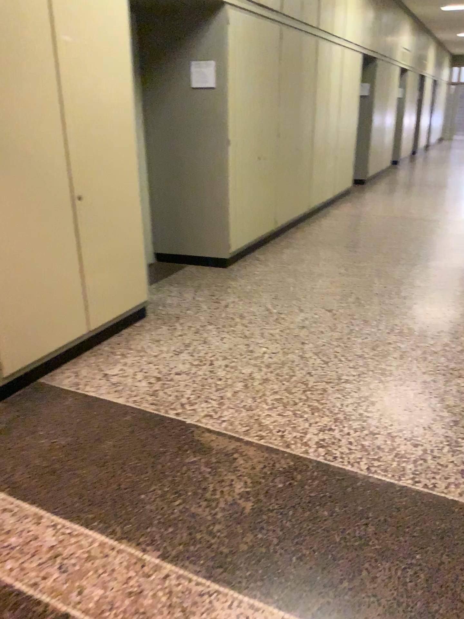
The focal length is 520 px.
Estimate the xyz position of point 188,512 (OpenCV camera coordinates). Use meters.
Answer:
(-0.16, 0.79, 1.94)

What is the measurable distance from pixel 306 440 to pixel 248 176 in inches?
120

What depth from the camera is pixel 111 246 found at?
3268 mm

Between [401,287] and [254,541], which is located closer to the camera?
[254,541]

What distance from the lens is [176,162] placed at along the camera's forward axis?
4.69 metres

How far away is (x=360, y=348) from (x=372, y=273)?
63.2 inches

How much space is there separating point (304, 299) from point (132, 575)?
2730 millimetres

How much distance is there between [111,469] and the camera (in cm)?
218

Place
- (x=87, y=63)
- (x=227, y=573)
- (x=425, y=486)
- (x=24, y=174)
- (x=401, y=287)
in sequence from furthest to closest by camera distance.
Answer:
(x=401, y=287) > (x=87, y=63) > (x=24, y=174) > (x=425, y=486) > (x=227, y=573)

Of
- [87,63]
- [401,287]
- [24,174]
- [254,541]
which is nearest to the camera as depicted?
[254,541]

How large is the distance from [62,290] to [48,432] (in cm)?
86

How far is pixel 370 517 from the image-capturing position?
1.91 m

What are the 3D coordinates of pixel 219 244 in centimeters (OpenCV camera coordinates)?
(-10, -55, 481)

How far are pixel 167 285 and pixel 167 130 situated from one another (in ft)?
4.60

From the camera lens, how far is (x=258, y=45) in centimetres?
452

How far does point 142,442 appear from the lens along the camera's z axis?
2350 millimetres

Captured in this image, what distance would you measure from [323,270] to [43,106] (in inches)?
115

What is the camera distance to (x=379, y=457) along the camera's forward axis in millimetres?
2244

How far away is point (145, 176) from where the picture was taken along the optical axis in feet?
15.2

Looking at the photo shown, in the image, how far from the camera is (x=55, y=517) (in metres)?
1.92

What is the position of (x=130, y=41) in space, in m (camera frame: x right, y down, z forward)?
(-0.60, -1.57, 3.11)

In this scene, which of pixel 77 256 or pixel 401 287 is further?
pixel 401 287

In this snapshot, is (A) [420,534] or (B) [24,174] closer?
(A) [420,534]
